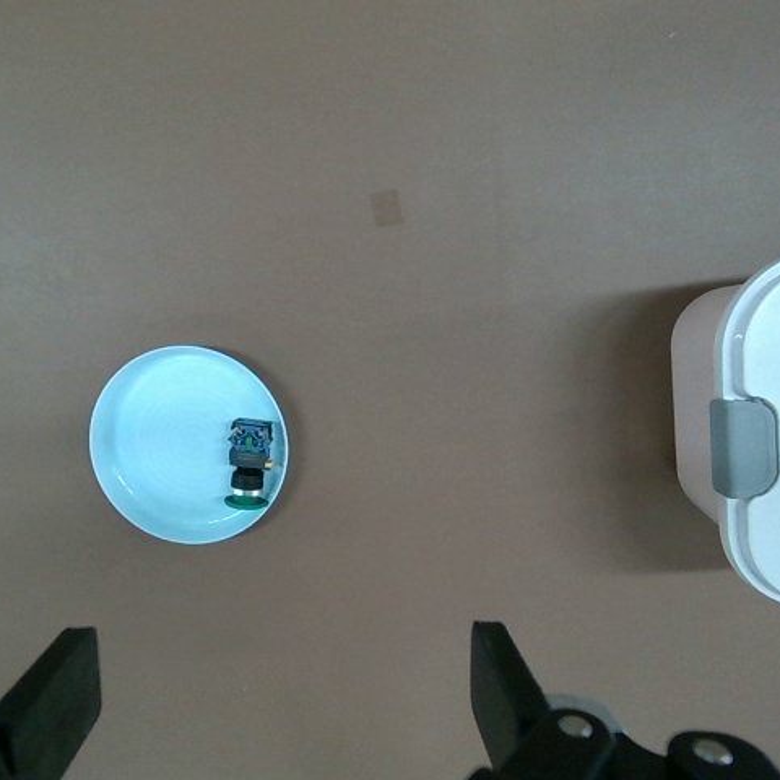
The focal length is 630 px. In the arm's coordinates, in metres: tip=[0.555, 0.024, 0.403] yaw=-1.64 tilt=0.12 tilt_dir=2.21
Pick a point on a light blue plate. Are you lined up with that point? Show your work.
Light blue plate: pixel (166, 410)
Spot straight below the gripper: (359, 390)
Offset right in the picture: about -0.179 m
Offset up in the picture: about -0.017 m
Picture right, in the arm's axes = (cos(yaw), sin(yaw)) = (cos(-1.64), sin(-1.64)) = (-0.069, -0.998)
Picture up, in the arm's axes = (-sin(yaw), cos(yaw)) = (0.998, -0.069)
Move = offset right * picture right + offset up * picture up = -0.179 * (-0.069, -0.998) + (-0.017) * (0.998, -0.069) = (-0.005, 0.180) m
Target = tip + move = (0.555, 0.024) + (-0.005, 0.180) = (0.550, 0.204) m
Length of the move = sqrt((-0.005)^2 + 0.180^2) = 0.180 m
Lined up (within 0.02 m)? 0.180 >= 0.02, so no
